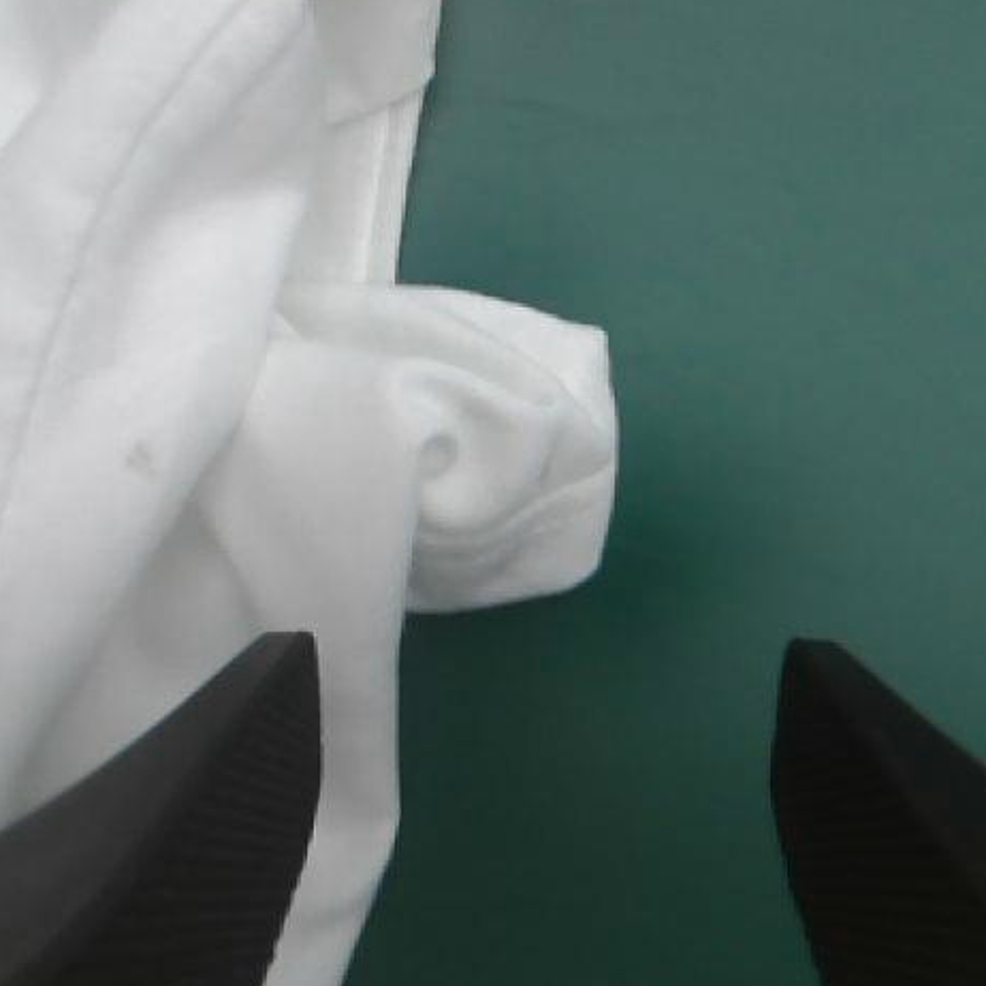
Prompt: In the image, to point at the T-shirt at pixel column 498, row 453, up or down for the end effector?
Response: Up.

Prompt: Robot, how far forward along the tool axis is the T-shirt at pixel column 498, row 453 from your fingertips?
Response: 0.031 m.

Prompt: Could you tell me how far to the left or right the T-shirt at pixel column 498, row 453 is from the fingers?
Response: 0.007 m to the left.

